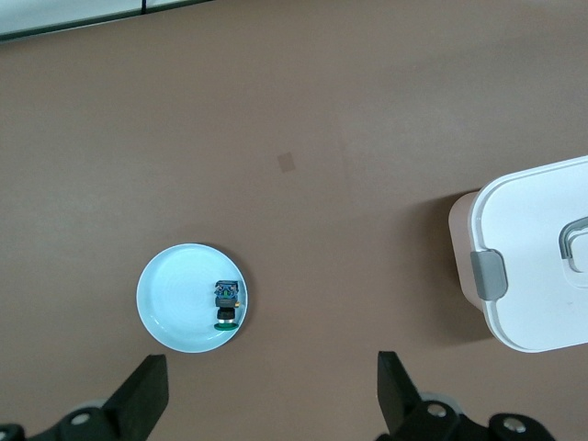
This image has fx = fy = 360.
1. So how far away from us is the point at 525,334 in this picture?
45.1 cm
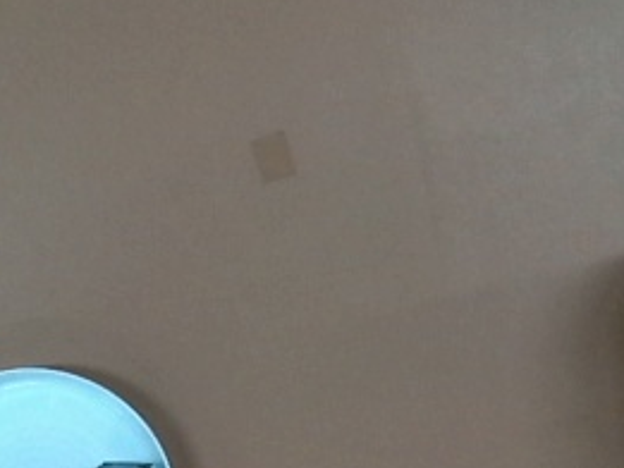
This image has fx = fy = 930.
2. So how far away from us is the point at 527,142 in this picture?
60.6 cm
